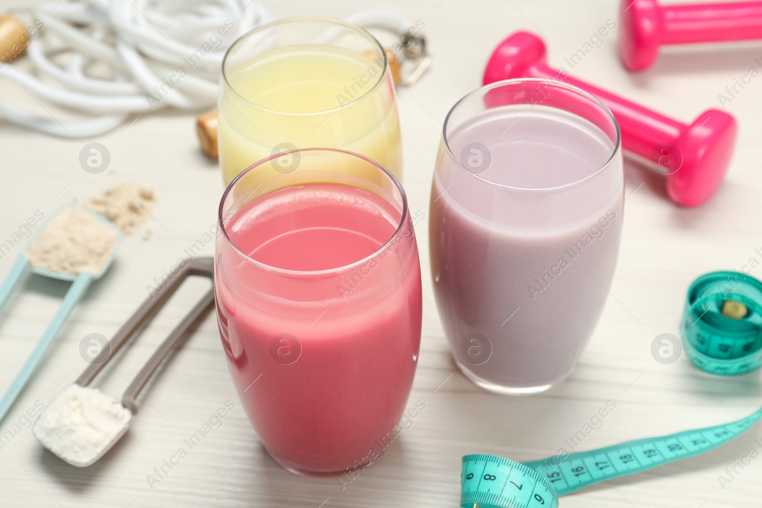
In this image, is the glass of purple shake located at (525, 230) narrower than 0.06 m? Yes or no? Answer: No
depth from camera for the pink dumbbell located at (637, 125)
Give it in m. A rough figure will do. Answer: About 0.57 m
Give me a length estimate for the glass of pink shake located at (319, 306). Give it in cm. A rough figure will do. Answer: About 12 cm
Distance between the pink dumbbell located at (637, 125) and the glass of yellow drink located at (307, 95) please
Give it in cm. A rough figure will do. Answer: About 18 cm
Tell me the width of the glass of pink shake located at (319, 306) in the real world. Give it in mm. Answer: About 73 mm
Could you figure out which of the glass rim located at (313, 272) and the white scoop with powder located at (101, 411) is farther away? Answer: The white scoop with powder
